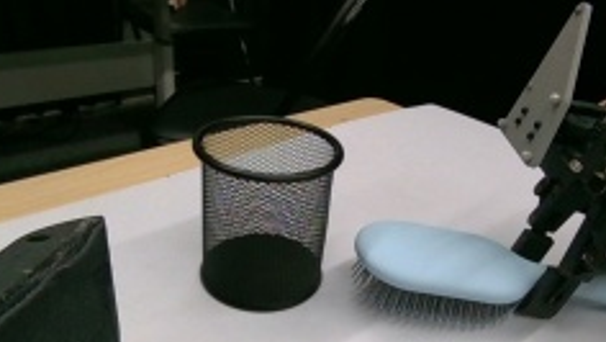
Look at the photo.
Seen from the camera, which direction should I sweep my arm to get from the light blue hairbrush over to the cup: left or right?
left
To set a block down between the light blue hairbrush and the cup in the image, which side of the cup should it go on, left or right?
right
